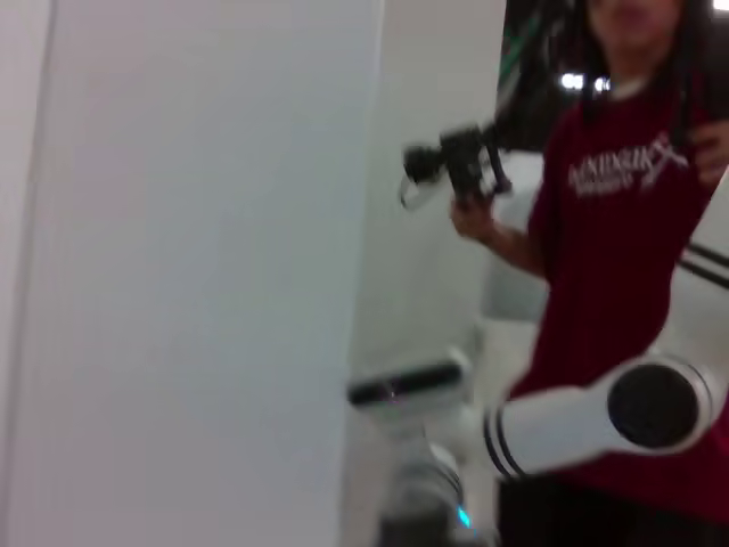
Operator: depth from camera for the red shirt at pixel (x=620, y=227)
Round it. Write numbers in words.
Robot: ninety-four centimetres
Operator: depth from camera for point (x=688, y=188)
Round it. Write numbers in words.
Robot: eighty-nine centimetres
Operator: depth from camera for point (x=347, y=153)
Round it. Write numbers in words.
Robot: eighty-seven centimetres
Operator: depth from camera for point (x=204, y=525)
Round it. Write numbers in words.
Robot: eighty-four centimetres
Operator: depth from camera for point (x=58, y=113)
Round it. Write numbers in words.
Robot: eighty-two centimetres
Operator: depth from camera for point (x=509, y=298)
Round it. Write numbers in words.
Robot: one hundred ninety-three centimetres
